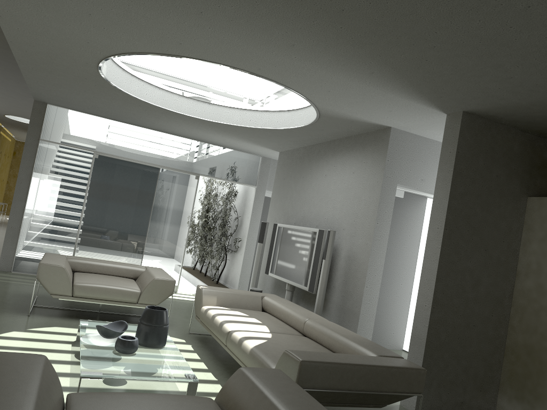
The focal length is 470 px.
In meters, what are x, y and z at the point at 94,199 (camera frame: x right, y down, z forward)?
(-2.92, -0.09, 7.75)

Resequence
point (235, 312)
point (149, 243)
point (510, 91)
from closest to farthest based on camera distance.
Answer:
1. point (510, 91)
2. point (235, 312)
3. point (149, 243)

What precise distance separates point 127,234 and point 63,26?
453 cm

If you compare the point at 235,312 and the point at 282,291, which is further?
the point at 282,291

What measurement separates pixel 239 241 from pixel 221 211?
109 centimetres

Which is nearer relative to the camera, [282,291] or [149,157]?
[282,291]

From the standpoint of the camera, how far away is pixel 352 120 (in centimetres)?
526

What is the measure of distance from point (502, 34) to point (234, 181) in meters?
6.24

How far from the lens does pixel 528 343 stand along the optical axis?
428 cm

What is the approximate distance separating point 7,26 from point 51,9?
2.86 feet

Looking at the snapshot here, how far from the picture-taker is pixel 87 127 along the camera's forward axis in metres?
7.73

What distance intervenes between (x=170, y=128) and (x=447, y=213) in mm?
5014

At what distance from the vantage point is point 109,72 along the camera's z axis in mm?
5394

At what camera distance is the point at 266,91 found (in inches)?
223

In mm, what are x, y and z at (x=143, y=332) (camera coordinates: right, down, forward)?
(-1080, 1062, 3933)

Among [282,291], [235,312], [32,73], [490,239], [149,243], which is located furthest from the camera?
[149,243]

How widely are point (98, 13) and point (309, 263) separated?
3.64 metres

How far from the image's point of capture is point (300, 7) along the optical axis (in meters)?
2.88

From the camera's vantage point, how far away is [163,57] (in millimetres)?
5135

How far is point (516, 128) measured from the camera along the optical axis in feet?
14.7

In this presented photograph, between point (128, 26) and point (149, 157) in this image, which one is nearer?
point (128, 26)

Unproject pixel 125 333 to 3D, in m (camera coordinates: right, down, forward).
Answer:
(-1.32, 1.15, 4.23)

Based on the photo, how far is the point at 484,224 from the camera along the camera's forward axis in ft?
14.3
